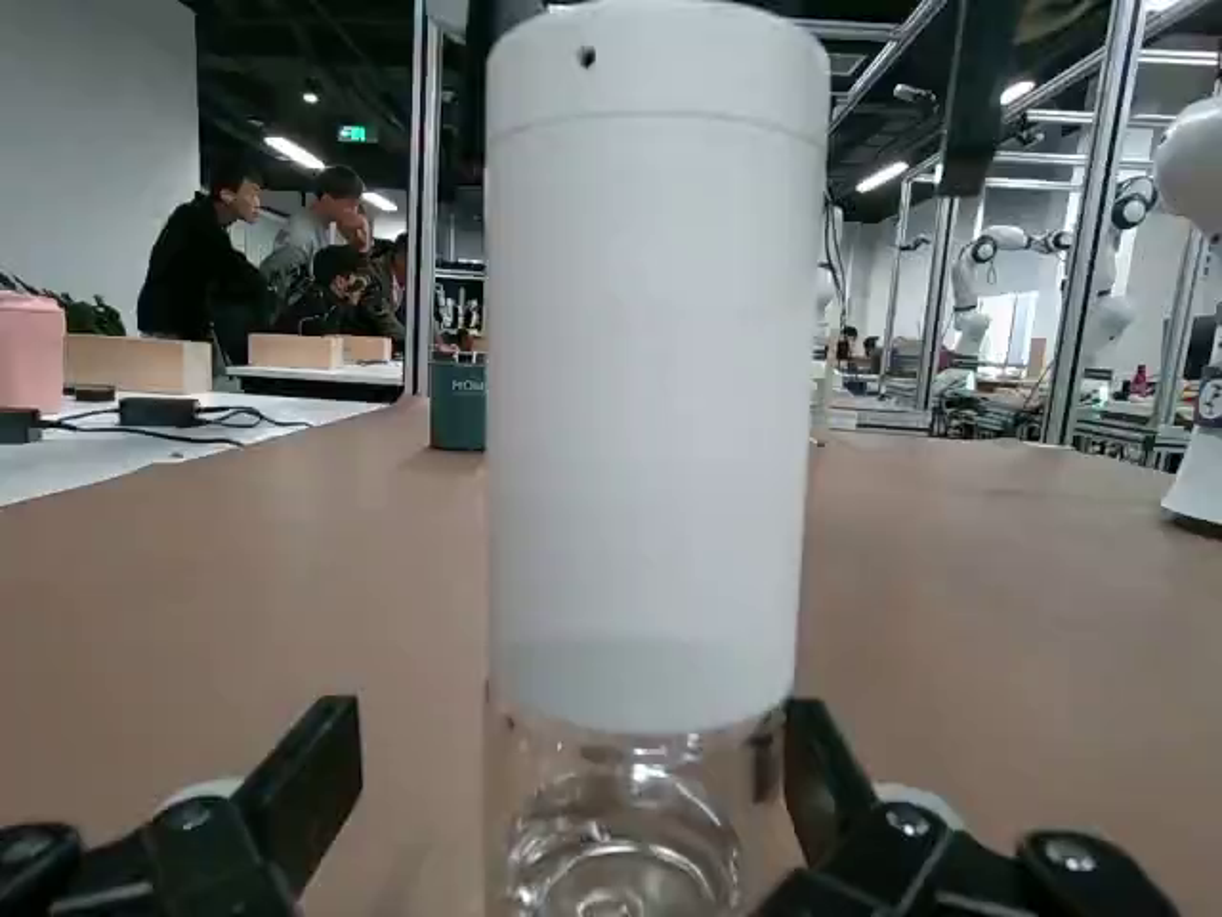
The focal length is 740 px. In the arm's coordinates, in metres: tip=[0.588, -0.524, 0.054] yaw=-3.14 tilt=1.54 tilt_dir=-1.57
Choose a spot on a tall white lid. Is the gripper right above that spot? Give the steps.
Tall white lid: at (650, 342)
Where the gripper would land: below the picture
Error right in the picture ≈ 0.011 m
Error up in the picture ≈ -0.031 m, after correcting for the viewing angle (in raw pixels, the point is above the landing spot)
Picture right, in the arm's axes = (cos(yaw), sin(yaw)) = (cos(-3.14), sin(-3.14)) = (-1.000, -0.002)
Picture up, in the arm's axes = (-sin(yaw), cos(yaw)) = (0.002, -1.000)
Move = error right · picture right + error up · picture up = 0.011 · (-1.000, -0.002) + (-0.031) · (0.002, -1.000) = (-0.011, 0.031) m
Goal = tip + move = (0.588, -0.524) + (-0.011, 0.031) = (0.577, -0.493) m
Length of the move = √((-0.011)² + 0.031²) = 0.033 m
Lined up (within 0.02 m)? 0.033 ≥ 0.02, so no
